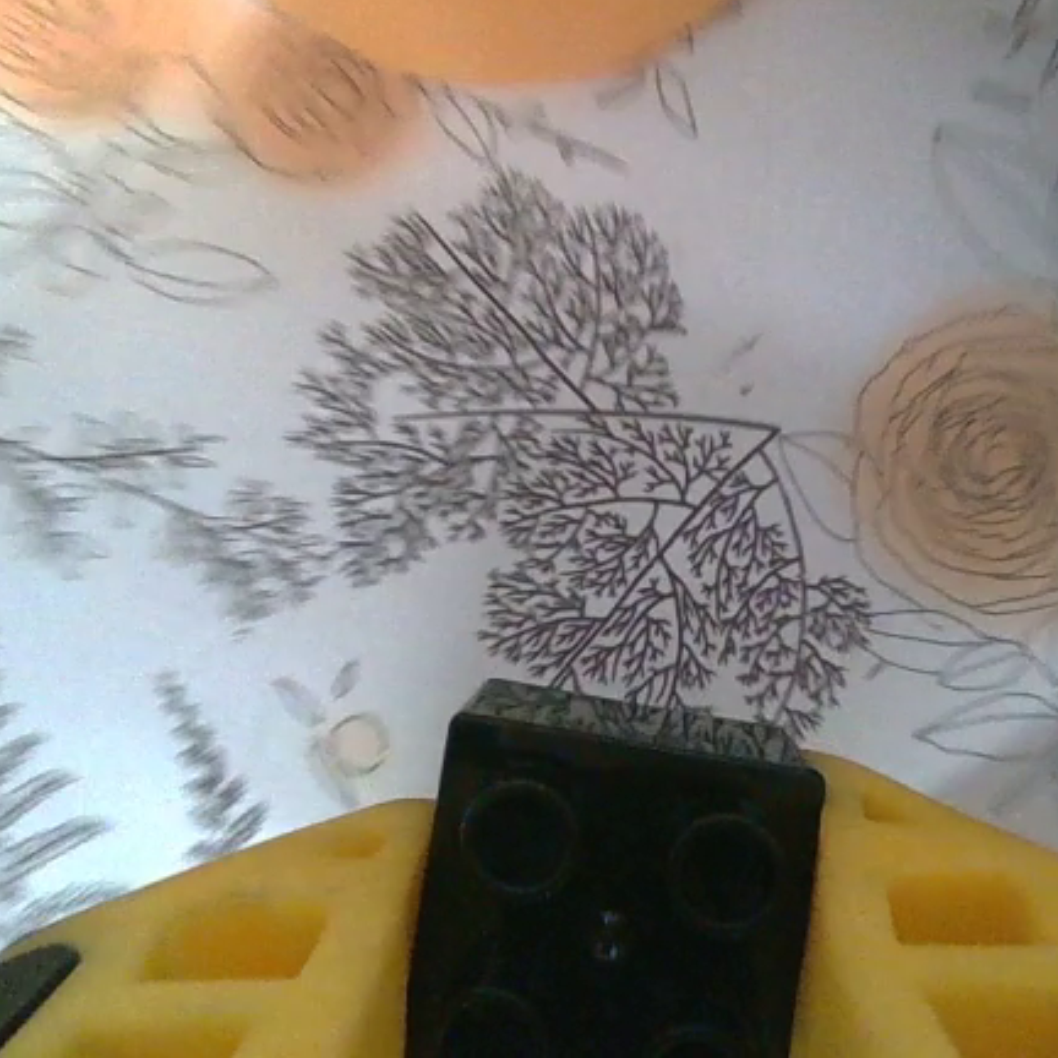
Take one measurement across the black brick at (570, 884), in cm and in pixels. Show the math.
True size: about 2.9 cm
Edges: (427, 864), (810, 919)
Size in pixels = sqrt((810 - 427)^2 + (919 - 864)^2) = 387 px
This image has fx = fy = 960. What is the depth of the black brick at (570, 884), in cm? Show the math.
Depth = focal length * true size / size in pixels = 960 * 2.9 / 387 = 7.2 cm
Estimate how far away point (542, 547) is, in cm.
12.5
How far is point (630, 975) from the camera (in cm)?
7.4
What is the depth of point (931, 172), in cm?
12.6
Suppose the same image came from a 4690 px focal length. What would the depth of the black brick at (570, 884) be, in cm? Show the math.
Depth = focal length * true size / size in pixels = 4690 * 2.9 / 387 = 35.1 cm
